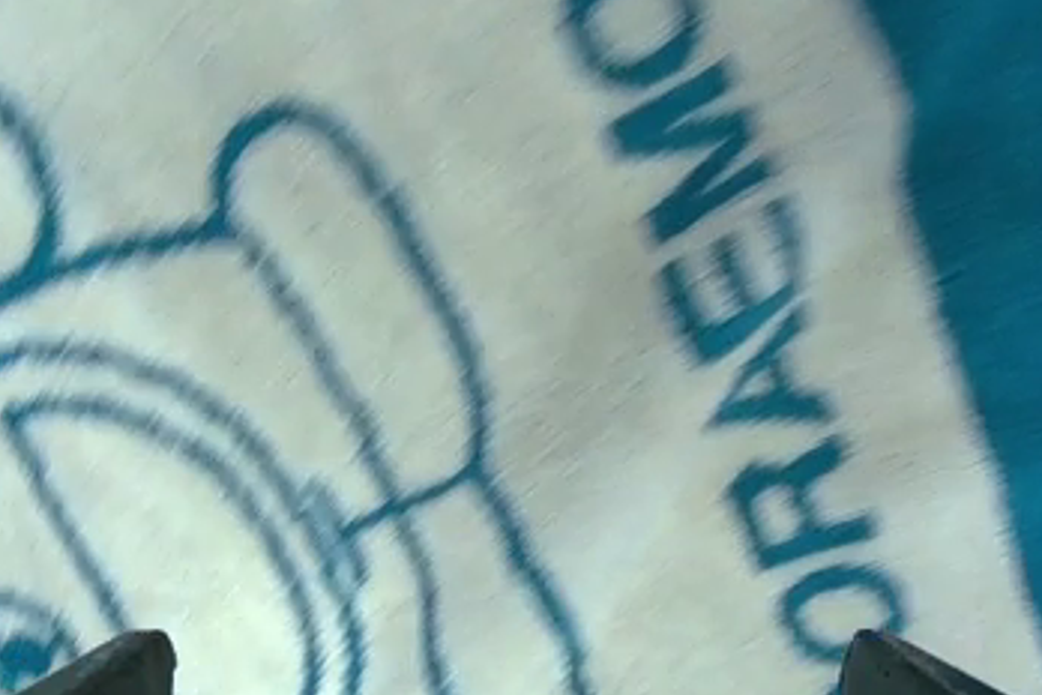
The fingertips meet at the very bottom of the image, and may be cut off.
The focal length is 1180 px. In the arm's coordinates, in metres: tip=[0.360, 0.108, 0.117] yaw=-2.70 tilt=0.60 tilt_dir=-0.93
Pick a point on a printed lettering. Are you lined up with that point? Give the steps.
Printed lettering: pixel (699, 187)
Going straight down, the gripper lands at: (576, 464)
Offset right in the image ≈ 0.023 m
Offset up in the image ≈ 0.056 m
Image right, in the arm's axes = (cos(yaw), sin(yaw)) = (cos(-2.70), sin(-2.70)) = (-0.904, -0.427)
Image up, in the arm's axes = (-sin(yaw), cos(yaw)) = (0.427, -0.904)
Move = offset right * image right + offset up * image up = 0.023 * (-0.904, -0.427) + 0.056 * (0.427, -0.904) = (0.003, -0.060) m
Goal = tip + move = (0.360, 0.108) + (0.003, -0.060) = (0.363, 0.048) m
Length of the move = sqrt(0.003^2 + (-0.060)^2) = 0.060 m
Lined up (within 0.02 m)? 0.060 >= 0.02, so no
